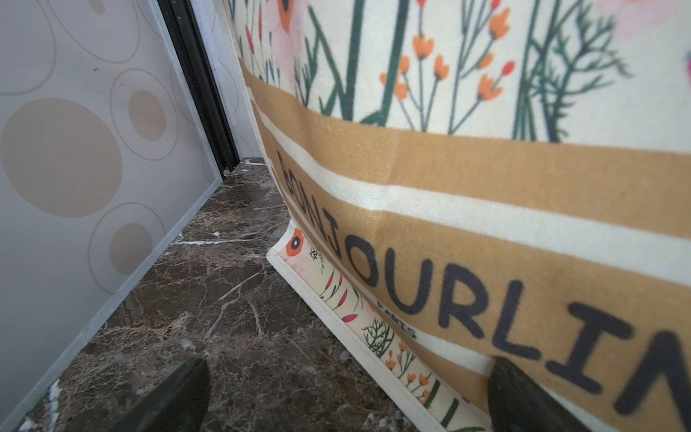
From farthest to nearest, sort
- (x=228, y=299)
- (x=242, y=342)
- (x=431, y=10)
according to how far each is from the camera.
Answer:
(x=228, y=299) > (x=242, y=342) > (x=431, y=10)

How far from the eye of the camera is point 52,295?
0.266 m

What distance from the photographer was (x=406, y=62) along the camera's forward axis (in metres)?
0.071

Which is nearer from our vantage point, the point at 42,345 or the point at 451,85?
the point at 451,85

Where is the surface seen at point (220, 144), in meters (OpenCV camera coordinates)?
(-0.212, -0.114, 0.479)

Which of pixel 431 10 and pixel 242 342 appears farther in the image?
pixel 242 342

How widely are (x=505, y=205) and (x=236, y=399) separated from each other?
20.4 centimetres

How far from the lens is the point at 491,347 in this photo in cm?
8.9

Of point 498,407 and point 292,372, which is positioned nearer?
point 498,407

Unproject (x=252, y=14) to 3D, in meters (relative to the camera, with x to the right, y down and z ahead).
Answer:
(-0.041, -0.082, 0.123)

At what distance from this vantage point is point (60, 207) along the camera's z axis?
27.1 cm

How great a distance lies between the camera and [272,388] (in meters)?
0.196

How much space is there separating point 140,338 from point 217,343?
68 mm

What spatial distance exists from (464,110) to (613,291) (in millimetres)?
52

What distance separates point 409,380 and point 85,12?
0.441m

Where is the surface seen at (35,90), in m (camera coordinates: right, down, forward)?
(-0.273, -0.104, 0.250)

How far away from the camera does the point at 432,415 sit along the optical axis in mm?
170

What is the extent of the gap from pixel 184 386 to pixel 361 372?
141 millimetres

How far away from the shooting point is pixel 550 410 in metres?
0.071

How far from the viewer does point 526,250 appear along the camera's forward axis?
0.072 meters

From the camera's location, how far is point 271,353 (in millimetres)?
215

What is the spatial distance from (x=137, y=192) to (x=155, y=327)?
0.617 feet

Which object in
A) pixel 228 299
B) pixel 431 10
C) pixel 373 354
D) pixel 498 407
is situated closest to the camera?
pixel 431 10
